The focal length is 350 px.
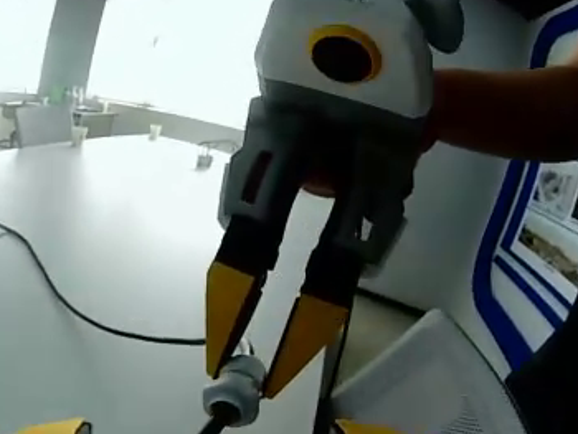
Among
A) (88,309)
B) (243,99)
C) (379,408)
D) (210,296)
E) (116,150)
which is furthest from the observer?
(243,99)

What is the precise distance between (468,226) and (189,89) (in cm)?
233.3

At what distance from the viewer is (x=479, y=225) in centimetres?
225.2

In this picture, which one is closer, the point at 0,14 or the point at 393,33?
the point at 393,33

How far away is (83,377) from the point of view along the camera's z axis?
0.28m

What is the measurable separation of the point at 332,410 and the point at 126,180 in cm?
87.3

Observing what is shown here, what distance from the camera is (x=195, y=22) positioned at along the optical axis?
8.126ft

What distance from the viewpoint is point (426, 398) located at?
0.951 feet

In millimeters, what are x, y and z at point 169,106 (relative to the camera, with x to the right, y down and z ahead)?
(-937, -939, 2665)

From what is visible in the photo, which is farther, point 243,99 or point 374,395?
point 243,99

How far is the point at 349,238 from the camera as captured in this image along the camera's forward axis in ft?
0.49

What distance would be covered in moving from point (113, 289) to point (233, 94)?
236.0cm

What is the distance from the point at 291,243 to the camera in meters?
0.86

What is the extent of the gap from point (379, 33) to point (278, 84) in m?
0.05

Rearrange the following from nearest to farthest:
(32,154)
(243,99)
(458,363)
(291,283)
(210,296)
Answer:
(210,296) < (458,363) < (291,283) < (32,154) < (243,99)

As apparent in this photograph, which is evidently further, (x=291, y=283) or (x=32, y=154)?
(x=32, y=154)

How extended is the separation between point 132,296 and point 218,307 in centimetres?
35.7

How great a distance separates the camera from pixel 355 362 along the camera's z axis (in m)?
1.79

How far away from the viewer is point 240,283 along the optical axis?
14.5cm

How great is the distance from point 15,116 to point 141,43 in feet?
5.96

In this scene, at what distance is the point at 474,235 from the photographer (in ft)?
7.47

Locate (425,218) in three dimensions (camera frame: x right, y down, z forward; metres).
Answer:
(0.975, -0.015, 2.361)

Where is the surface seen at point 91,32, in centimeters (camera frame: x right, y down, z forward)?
(-169.8, -183.8, 257.7)
